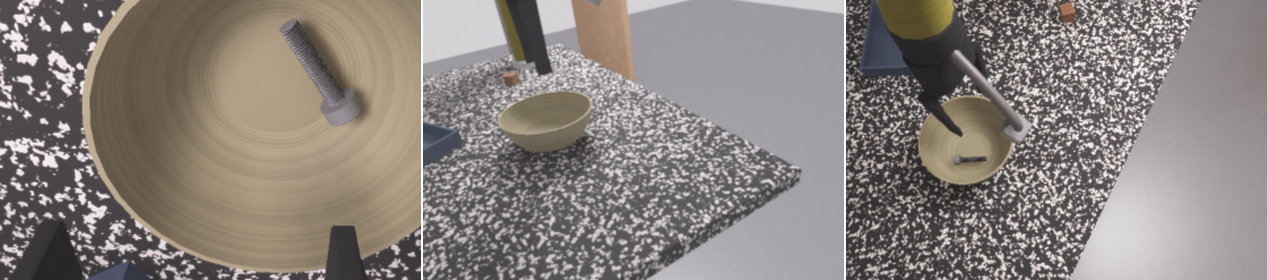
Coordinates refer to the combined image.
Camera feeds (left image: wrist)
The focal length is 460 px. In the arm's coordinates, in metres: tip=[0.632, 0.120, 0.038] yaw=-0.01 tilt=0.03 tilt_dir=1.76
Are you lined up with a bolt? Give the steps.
Bolt: at (335, 98)
Where the gripper would land: (234, 60)
Offset right in the picture ~ 0.051 m
Offset up in the picture ~ -0.012 m
Picture right, in the arm's axes = (cos(yaw), sin(yaw)) = (cos(-0.01), sin(-0.01)) = (1.000, -0.010)
Picture up, in the arm's axes = (-sin(yaw), cos(yaw)) = (0.010, 1.000)
Move = offset right * picture right + offset up * picture up = 0.051 * (1.000, -0.010) + (-0.012) * (0.010, 1.000) = (0.051, -0.013) m
Target = tip + move = (0.632, 0.120) + (0.051, -0.013) = (0.683, 0.107) m
Length of the move = sqrt(0.051**2 + (-0.013)**2) = 0.053 m
Lined up (within 0.02 m)? 0.053 >= 0.02, so no
